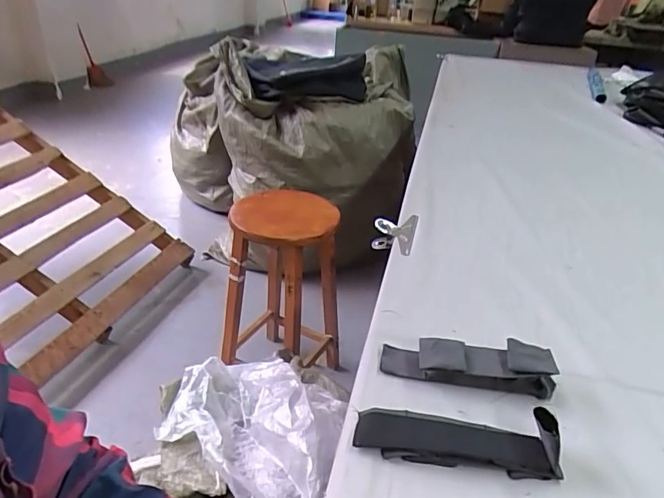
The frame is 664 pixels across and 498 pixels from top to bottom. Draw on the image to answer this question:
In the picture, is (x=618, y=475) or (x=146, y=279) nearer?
(x=618, y=475)

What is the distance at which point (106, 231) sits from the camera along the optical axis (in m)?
1.991

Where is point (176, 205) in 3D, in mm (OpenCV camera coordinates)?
(-865, -242, 2638)

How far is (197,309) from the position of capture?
6.004 feet

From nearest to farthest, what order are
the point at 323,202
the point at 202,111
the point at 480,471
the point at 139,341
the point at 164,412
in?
the point at 480,471
the point at 164,412
the point at 323,202
the point at 139,341
the point at 202,111

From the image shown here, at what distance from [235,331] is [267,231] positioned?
347mm

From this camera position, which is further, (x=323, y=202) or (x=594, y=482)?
(x=323, y=202)

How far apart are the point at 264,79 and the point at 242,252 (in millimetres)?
950

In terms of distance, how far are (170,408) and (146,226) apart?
1.251 m

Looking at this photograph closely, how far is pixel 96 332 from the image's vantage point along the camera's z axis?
1520 millimetres

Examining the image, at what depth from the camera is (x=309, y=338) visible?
154.8 centimetres

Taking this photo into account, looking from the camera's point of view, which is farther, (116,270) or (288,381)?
(116,270)

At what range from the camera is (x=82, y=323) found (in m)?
1.520

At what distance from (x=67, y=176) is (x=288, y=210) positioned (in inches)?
46.03

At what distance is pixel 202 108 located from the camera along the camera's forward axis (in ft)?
7.419

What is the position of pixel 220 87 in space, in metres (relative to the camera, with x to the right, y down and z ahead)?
(-0.444, -0.646, 1.899)

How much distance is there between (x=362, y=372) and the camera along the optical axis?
1.809ft

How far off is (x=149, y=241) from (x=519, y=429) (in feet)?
5.903

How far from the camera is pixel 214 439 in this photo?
0.830m

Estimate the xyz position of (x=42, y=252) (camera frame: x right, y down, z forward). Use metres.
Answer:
(-1.146, 0.014, 1.882)

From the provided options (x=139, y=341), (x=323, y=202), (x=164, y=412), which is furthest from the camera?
(x=139, y=341)

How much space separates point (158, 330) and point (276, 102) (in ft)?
3.202

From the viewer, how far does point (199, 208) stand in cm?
257.7
